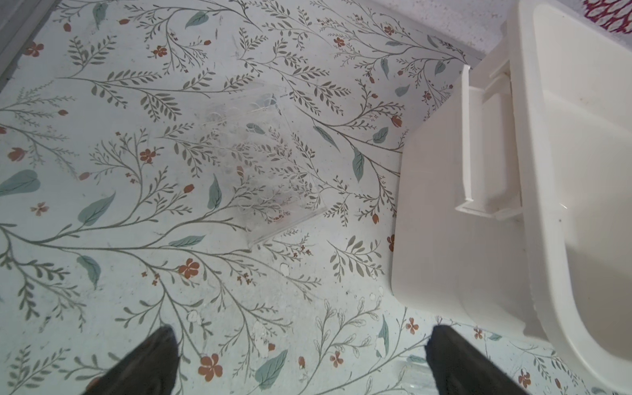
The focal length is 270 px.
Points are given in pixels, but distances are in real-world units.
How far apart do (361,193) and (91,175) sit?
259 mm

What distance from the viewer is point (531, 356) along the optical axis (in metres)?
0.320

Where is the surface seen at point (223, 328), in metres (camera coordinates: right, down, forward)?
(-0.079, 0.103, 0.230)

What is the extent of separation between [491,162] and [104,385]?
202 millimetres

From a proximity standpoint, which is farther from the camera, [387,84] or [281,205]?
[387,84]

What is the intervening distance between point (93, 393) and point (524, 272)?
0.589 feet

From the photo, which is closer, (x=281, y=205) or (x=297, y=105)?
(x=281, y=205)

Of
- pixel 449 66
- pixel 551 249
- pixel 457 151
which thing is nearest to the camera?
pixel 551 249

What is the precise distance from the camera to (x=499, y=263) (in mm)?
160

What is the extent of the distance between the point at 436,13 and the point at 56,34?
51.0 cm

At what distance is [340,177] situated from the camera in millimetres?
305

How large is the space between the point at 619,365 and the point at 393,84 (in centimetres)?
33.0

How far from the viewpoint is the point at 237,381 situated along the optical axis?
0.734ft

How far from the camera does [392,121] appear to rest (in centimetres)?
35.2

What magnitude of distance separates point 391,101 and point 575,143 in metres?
0.203

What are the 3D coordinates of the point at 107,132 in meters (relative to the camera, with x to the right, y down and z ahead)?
(-0.193, -0.057, 0.242)

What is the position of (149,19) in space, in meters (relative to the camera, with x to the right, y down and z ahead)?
(-0.184, -0.185, 0.285)

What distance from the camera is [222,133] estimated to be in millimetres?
276

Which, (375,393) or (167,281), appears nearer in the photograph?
(167,281)

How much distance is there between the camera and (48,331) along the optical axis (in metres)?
0.194

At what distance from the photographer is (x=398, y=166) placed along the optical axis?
1.100 feet

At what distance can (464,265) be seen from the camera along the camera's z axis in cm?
18.8

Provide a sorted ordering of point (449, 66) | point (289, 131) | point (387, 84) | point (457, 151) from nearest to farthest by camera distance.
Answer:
point (457, 151)
point (289, 131)
point (387, 84)
point (449, 66)
